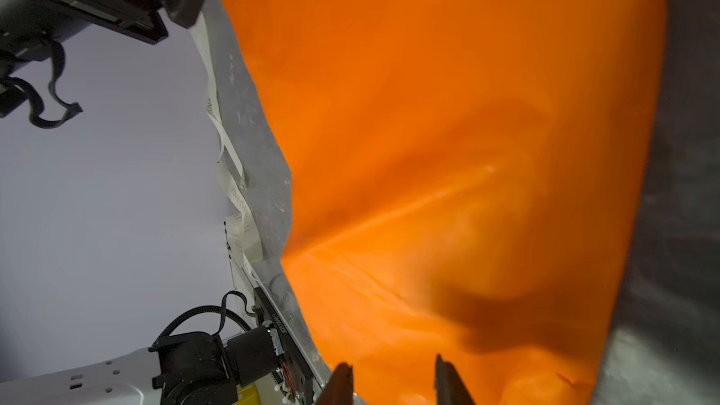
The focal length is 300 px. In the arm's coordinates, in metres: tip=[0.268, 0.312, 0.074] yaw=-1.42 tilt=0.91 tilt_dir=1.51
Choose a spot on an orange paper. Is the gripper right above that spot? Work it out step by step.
Orange paper: pixel (456, 74)
Going straight down, the gripper lands at: (440, 345)
Gap right in the image ≈ 0.006 m
Gap up in the image ≈ 0.083 m
Image right, in the arm's axes = (cos(yaw), sin(yaw)) = (cos(-1.42), sin(-1.42)) = (0.150, -0.989)
Image up, in the arm's axes = (-sin(yaw), cos(yaw)) = (0.989, 0.150)
Move = gap right × image right + gap up × image up = 0.006 × (0.150, -0.989) + 0.083 × (0.989, 0.150) = (0.083, 0.007) m
New position = tip + move = (0.268, 0.312) + (0.083, 0.007) = (0.351, 0.319) m
Distance to move = √(0.083² + 0.007²) = 0.083 m
Lined up (within 0.02 m)? 0.083 ≥ 0.02, so no
